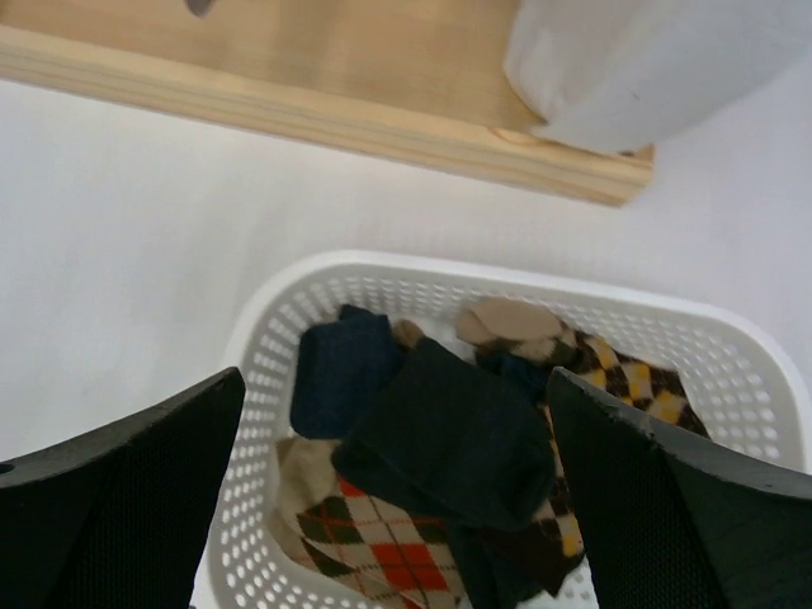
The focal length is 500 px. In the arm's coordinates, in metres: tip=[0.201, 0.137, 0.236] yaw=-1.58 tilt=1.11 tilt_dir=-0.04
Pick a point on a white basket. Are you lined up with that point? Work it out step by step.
White basket: pixel (749, 396)
Going straight down, the gripper lands at: (384, 401)
Gap right in the image ≈ 0.244 m
Gap up in the image ≈ 0.004 m
Image right, in the arm's axes = (cos(yaw), sin(yaw)) = (cos(-1.58), sin(-1.58)) = (-0.009, -1.000)
Image up, in the arm's axes = (-sin(yaw), cos(yaw)) = (1.000, -0.009)
Move = gap right × image right + gap up × image up = 0.244 × (-0.009, -1.000) + 0.004 × (1.000, -0.009) = (0.002, -0.244) m
Goal = tip + move = (0.201, 0.137) + (0.002, -0.244) = (0.203, -0.107) m
Distance to move = √(0.002² + (-0.244)²) = 0.244 m
Lined up (within 0.02 m)? 0.244 ≥ 0.02, so no
